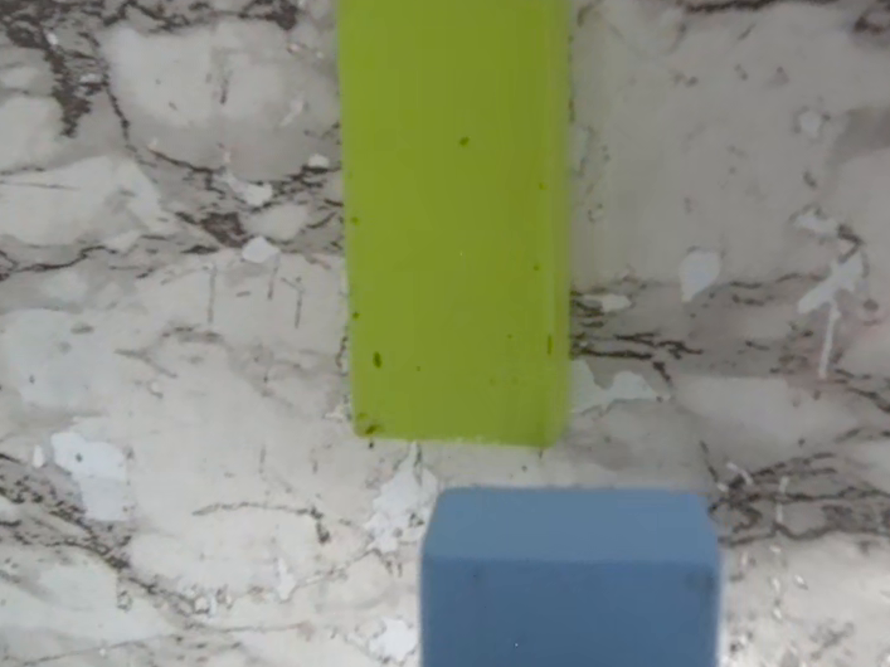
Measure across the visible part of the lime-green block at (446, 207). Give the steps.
Actual size ≈ 3.2 cm
Edges: (344, 207), (570, 207)
Apparent size = 570 - 344 = 226 px
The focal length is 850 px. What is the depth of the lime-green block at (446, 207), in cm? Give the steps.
Distance from the camera = focal length * actual size / apparent size = 850 * 3.2 / 226 = 12.0 cm
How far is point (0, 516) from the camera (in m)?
0.154
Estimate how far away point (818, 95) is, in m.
0.118
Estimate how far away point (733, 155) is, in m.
0.121
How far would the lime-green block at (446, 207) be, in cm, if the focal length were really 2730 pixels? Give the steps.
Distance from the camera = focal length * actual size / apparent size = 2730 * 3.2 / 226 = 38.7 cm
